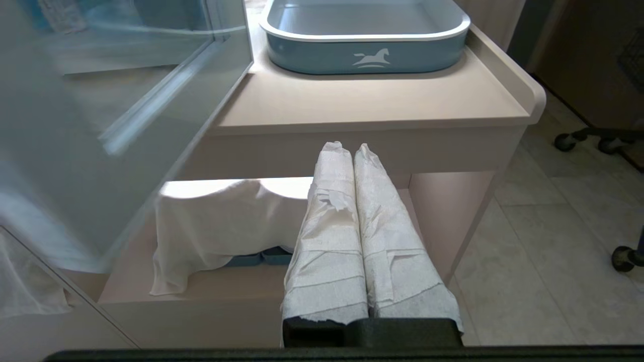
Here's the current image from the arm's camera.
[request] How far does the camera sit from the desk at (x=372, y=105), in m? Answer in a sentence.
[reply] I'd say 0.450 m.
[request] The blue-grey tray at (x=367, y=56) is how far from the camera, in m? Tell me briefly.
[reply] Estimated at 0.493 m.
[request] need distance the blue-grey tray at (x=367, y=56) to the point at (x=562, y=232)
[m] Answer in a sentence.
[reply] It's about 1.279 m.
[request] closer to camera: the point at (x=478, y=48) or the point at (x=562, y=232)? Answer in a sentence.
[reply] It looks like the point at (x=478, y=48) is nearer.
